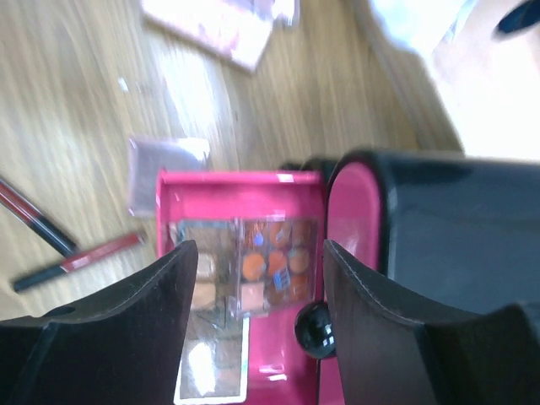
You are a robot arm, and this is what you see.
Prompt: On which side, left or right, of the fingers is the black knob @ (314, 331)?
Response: Right.

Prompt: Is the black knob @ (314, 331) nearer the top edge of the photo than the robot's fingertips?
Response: No.

